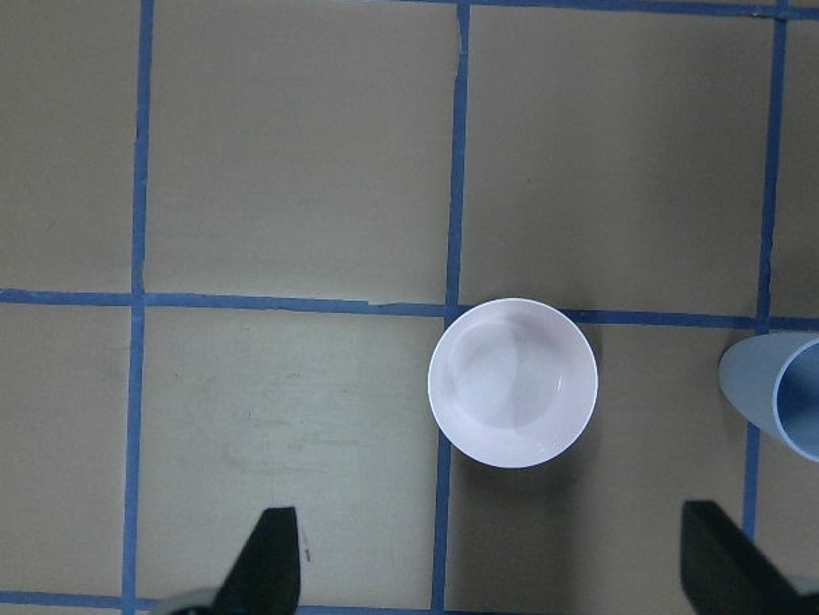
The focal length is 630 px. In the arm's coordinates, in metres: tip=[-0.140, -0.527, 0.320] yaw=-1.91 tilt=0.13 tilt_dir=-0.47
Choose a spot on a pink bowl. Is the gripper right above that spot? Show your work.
Pink bowl: at (511, 384)
Going straight down, the gripper lands at: (450, 376)
Error right in the image ≈ 0.047 m
Error up in the image ≈ -0.007 m
Image right, in the arm's axes = (cos(yaw), sin(yaw)) = (cos(-1.91), sin(-1.91)) = (-0.333, -0.943)
Image up, in the arm's axes = (-sin(yaw), cos(yaw)) = (0.943, -0.333)
Move = error right × image right + error up × image up = 0.047 × (-0.333, -0.943) + (-0.007) × (0.943, -0.333) = (-0.022, -0.042) m
Goal = tip + move = (-0.140, -0.527) + (-0.022, -0.042) = (-0.162, -0.569) m
Length of the move = √((-0.022)² + (-0.042)²) = 0.047 m
Lined up (within 0.02 m)? 0.047 ≥ 0.02, so no
